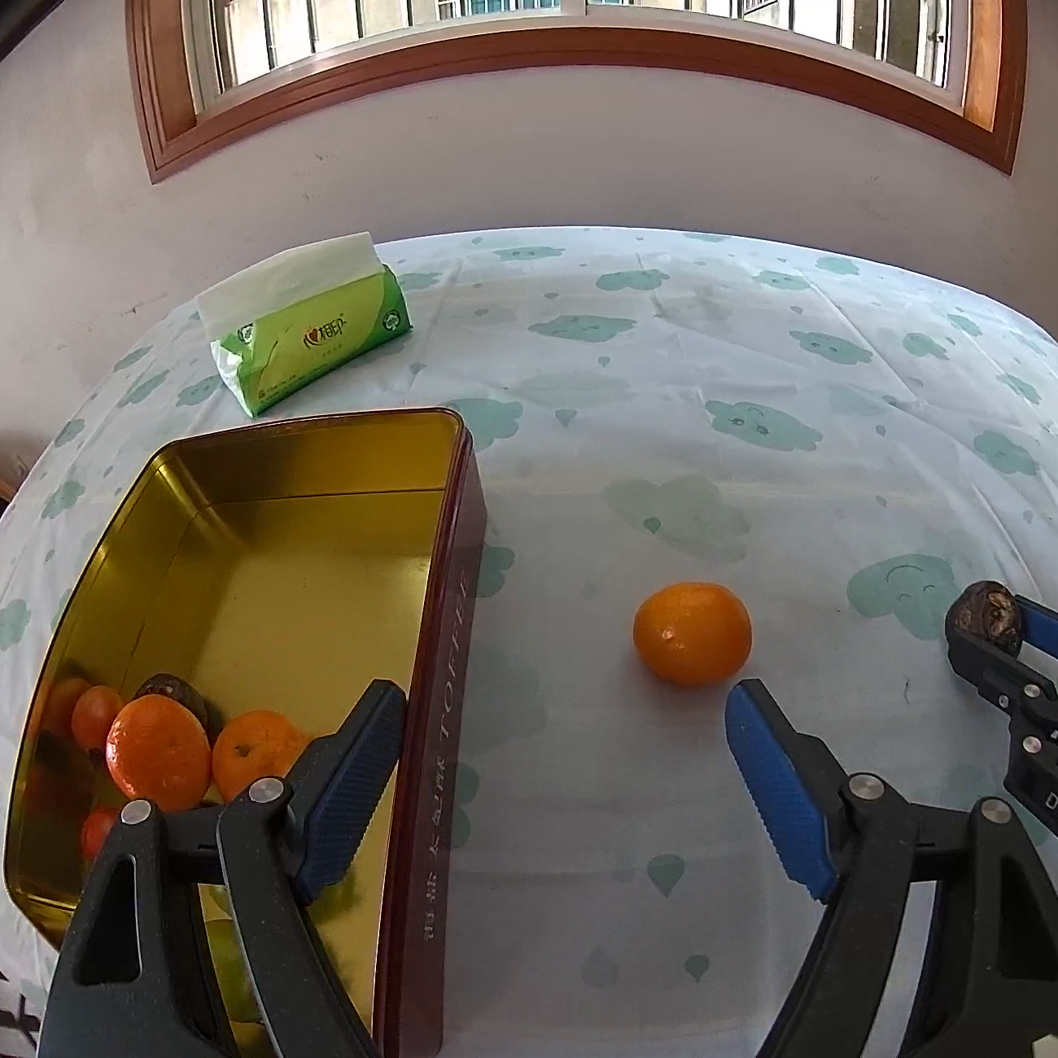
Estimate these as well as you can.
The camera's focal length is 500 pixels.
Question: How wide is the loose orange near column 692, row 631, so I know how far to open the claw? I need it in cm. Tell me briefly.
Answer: Around 4 centimetres, I'd say.

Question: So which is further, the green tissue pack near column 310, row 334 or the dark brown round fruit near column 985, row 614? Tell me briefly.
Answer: The green tissue pack is the more distant one.

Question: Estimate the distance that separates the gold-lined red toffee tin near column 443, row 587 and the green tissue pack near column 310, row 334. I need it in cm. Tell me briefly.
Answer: ~24 centimetres

